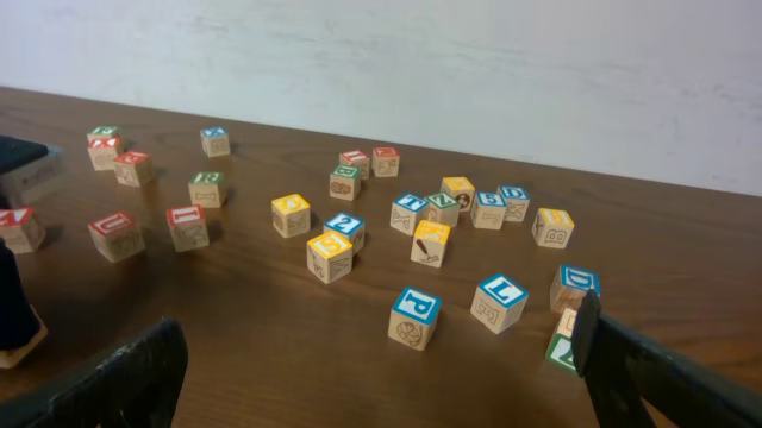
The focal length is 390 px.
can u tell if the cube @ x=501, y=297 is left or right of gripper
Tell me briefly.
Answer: right
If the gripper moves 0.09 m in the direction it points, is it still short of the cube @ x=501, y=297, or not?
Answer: Yes.
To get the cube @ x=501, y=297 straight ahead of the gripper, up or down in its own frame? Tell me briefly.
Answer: You'd move down.
